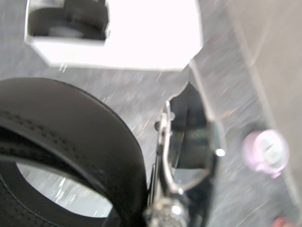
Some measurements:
what is distance of the point at (199, 60) to the camera
(Unit: mm)

approx. 396 mm

Tell me the distance between the camera and the point at (137, 87). (Unit: mm)

approx. 350 mm

Can you tell if the point at (104, 22) is closer to the camera than the point at (23, 47)? Write 1 for yes and 0 for no.

1

I want to know how far the point at (107, 18) is from the camera. (Unit: mm)

approx. 251 mm

